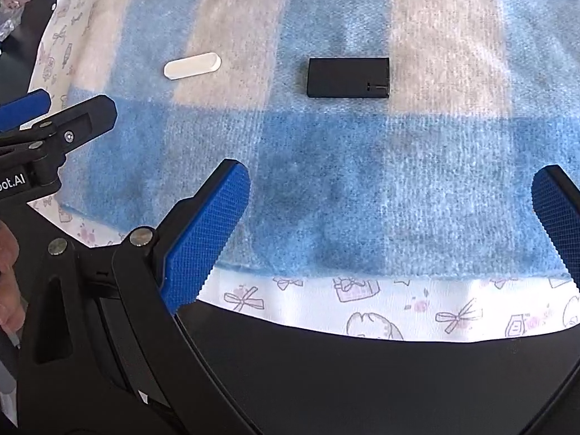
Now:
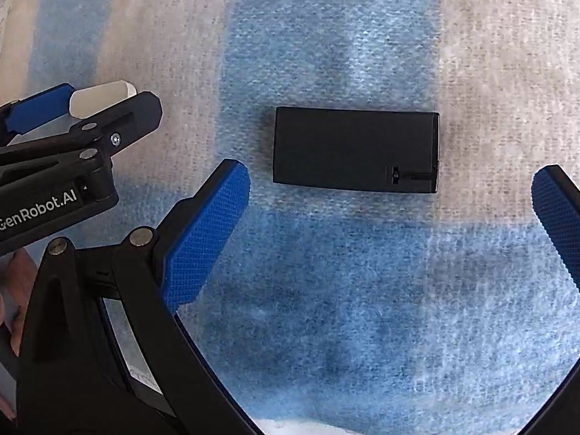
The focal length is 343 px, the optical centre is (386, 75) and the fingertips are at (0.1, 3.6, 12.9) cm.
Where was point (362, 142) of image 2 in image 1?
[352, 73]
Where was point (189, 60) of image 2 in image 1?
[258, 40]
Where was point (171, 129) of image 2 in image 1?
[245, 77]
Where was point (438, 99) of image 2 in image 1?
[390, 54]
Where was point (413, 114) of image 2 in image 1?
[376, 59]
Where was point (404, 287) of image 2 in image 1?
[374, 147]
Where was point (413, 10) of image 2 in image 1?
[377, 13]
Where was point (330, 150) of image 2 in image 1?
[336, 77]
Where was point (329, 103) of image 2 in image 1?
[335, 57]
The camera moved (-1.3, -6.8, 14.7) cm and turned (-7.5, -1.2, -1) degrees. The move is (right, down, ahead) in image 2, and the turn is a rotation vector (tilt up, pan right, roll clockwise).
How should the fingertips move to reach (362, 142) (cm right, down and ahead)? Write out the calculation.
Match in image 1: (352, 73)
Lens distortion: small
With the camera's turn undone = (352, 73) rotated by (7.5, 1.2, 1) degrees = (359, 27)
Parallax in y = 27 - 142 = -115 px
Pixels from centre = 27 - 75 = -48 px
Depth = (focal length * move down - pixels from centre * move ahead) / parallax = (343 * (-6.8) - (-48) * 14.7) / (-115) = (-2332.4 - (-705.6)) / (-115) = -1626.8 / (-115) = 14.1 cm
Right of the camera = (x - centre x) * depth / focal length = (362 - 386) * 14.1 / 343 = -1.0 cm
Down from the camera = (y - centre y) * depth / focal length = (142 - 75) * 14.1 / 343 = 2.8 cm
Offset = (right, down, depth) - fingertips = (-1.0, 2.8, 14.1) - (0.1, 3.6, 12.9) = (-1.1, -0.8, 1.2) cm
If I closed now, would that point be between the fingertips? maybe
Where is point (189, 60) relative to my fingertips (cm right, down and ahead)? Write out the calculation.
Match in image 1: (258, 40)
Lens distortion: too large to triangulate
Estimated depth ~ 15.5 cm
Right of the camera ~ -10.1 cm
Down from the camera ~ -0.8 cm
Offset = (right, down, depth) - fingertips = (-10.1, -0.8, 15.5) - (0.1, 3.6, 12.9) = (-10.2, -4.4, 2.6) cm
If I closed now, would that point be between the fingertips? no
